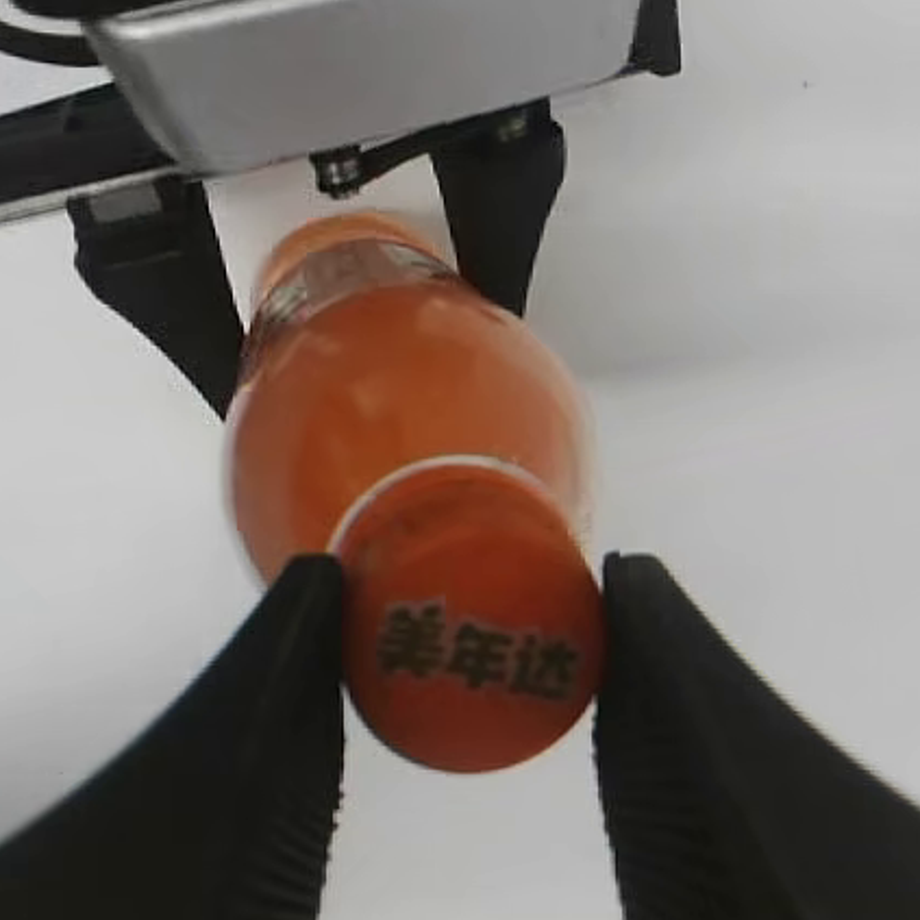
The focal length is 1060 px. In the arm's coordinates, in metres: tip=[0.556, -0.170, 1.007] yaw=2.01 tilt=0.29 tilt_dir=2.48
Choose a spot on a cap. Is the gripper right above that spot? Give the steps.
Cap: pixel (466, 647)
Where the gripper would land: (475, 646)
Gap right in the image ~ -0.004 m
Gap up in the image ~ 0.008 m
Image right, in the arm's axes = (cos(yaw), sin(yaw)) = (cos(2.01), sin(2.01)) = (-0.425, 0.905)
Image up, in the arm's axes = (-sin(yaw), cos(yaw)) = (-0.905, -0.425)
Move = gap right * image right + gap up * image up = -0.004 * (-0.425, 0.905) + 0.008 * (-0.905, -0.425) = (-0.006, -0.007) m
Target = tip + move = (0.556, -0.170) + (-0.006, -0.007) = (0.550, -0.177) m
Length of the move = sqrt((-0.006)**2 + (-0.007)**2) = 0.009 m
Lined up (within 0.02 m)? 0.009 < 0.02, so yes
